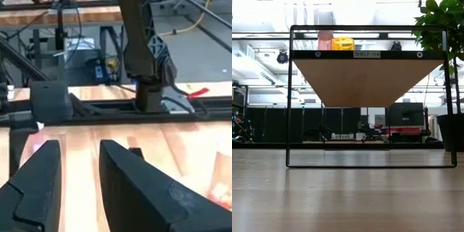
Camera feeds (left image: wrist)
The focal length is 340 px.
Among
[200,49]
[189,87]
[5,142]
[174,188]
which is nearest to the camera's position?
[174,188]

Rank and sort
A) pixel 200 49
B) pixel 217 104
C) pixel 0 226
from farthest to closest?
1. pixel 200 49
2. pixel 217 104
3. pixel 0 226

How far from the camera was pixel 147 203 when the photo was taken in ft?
0.237

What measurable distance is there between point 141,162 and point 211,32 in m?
4.358

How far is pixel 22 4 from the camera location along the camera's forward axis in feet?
5.523

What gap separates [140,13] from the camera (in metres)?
0.553

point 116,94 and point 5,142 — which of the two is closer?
point 5,142

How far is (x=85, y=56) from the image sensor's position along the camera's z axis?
2701mm

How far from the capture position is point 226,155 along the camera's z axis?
278mm

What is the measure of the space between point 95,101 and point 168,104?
0.154 m

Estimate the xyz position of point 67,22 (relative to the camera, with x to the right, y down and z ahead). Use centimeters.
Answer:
(-22.9, -44.3, 155.5)

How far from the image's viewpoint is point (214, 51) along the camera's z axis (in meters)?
3.643

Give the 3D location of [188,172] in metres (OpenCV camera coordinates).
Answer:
(0.113, 0.091, 0.576)

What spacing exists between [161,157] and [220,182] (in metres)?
0.314

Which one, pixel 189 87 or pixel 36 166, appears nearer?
pixel 36 166

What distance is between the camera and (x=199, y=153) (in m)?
0.624

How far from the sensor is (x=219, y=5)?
4.883 m

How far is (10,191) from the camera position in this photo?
6.8 cm

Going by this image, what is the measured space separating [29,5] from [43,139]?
1.226m

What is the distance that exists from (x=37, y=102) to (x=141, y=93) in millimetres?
405

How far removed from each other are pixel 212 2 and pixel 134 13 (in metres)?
4.718

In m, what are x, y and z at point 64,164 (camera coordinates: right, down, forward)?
(-0.090, 0.083, 0.576)

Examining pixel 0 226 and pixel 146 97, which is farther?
pixel 146 97
